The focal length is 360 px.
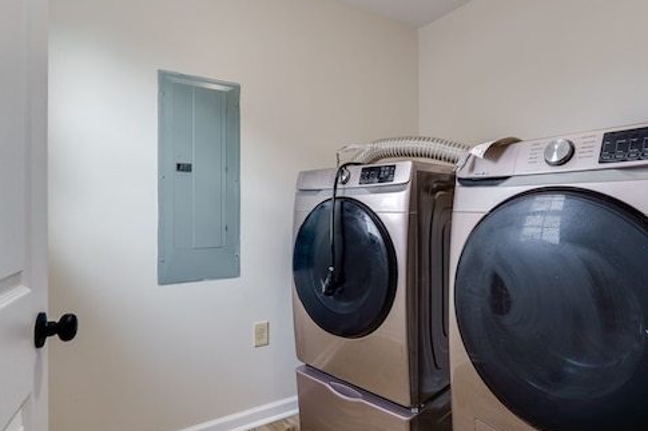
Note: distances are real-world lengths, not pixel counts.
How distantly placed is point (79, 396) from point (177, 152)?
3.41ft

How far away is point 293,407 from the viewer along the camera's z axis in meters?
1.92

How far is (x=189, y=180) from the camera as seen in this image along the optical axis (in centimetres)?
164

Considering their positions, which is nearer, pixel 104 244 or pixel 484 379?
pixel 484 379

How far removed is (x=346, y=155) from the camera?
2058mm

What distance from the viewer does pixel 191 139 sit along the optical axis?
5.40ft

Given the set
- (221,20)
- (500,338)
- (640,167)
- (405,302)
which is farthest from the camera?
(221,20)

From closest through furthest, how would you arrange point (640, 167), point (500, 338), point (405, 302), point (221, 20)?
1. point (640, 167)
2. point (500, 338)
3. point (405, 302)
4. point (221, 20)

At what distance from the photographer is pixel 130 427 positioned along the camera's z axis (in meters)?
1.55

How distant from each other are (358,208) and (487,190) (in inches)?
20.0

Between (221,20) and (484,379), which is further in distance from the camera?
(221,20)

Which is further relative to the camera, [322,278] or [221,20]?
[221,20]

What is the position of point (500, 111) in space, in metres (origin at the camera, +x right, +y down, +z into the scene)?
(0.96, -0.57, 1.87)

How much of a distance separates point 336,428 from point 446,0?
231cm

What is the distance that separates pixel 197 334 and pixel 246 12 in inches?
62.1

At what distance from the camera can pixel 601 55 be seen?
1.45 metres

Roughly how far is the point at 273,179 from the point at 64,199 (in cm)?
85

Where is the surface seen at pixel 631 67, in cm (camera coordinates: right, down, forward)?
(127, -61, 137)

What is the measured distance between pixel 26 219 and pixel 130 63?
3.61 feet

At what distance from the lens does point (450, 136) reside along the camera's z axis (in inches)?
85.1

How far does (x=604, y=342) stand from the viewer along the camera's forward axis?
0.71 metres

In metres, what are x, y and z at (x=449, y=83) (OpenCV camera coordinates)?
(0.80, -0.84, 2.17)

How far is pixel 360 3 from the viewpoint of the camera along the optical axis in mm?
2079
